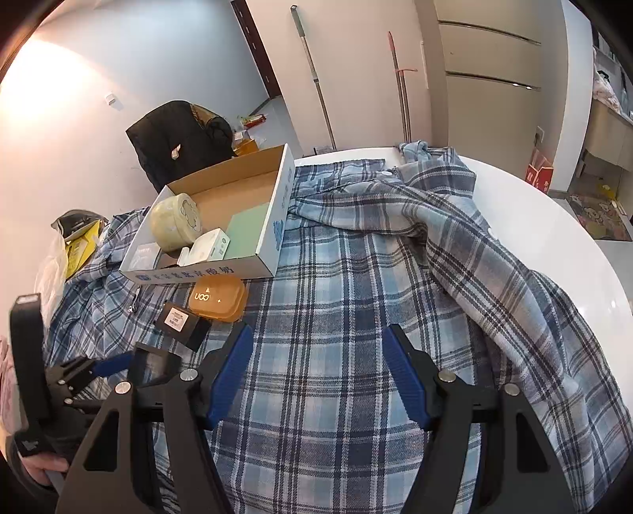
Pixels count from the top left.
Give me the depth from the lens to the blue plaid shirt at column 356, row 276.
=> About 209 millimeters.
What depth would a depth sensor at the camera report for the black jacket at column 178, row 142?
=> About 1159 millimeters.
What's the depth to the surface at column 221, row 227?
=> About 299 millimeters.
